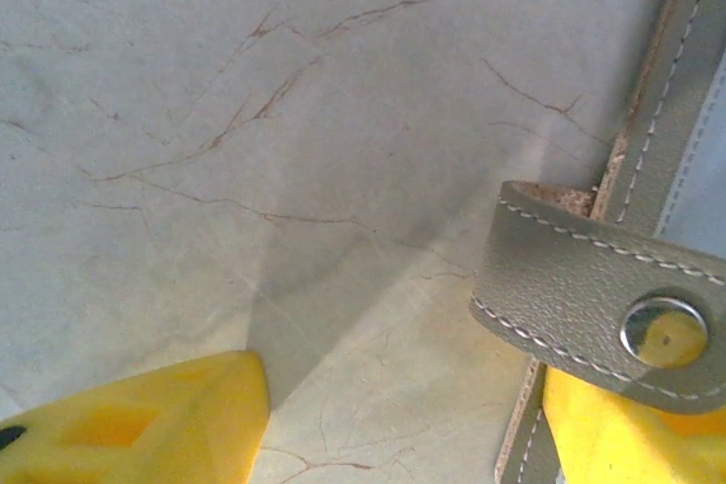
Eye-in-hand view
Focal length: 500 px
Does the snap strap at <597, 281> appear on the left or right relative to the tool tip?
right
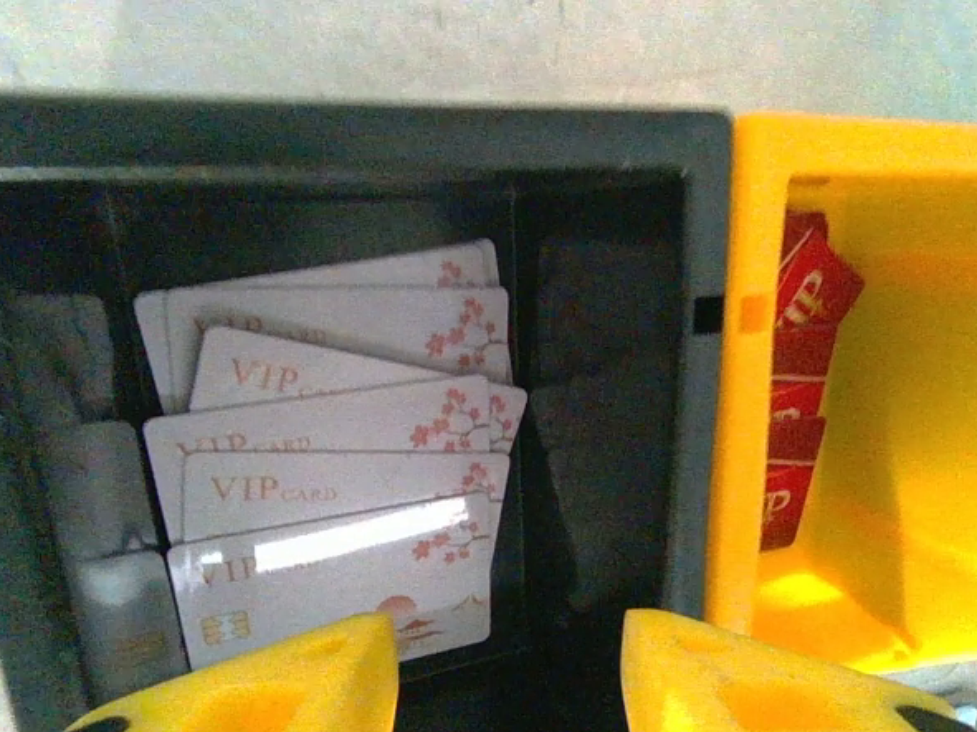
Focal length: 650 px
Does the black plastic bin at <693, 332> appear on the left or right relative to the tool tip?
right
